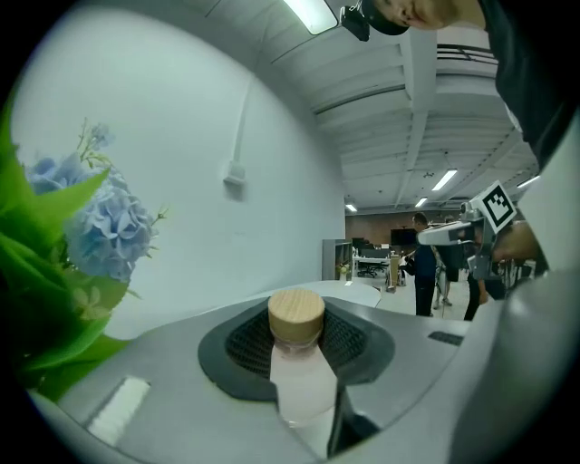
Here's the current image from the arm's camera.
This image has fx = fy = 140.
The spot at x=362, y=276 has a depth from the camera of 14 ft.
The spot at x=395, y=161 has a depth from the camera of 7 ft.
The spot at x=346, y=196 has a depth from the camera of 14 ft.
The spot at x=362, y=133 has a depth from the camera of 5 ft.
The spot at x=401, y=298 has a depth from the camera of 8 ft.
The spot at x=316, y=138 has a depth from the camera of 4 ft.
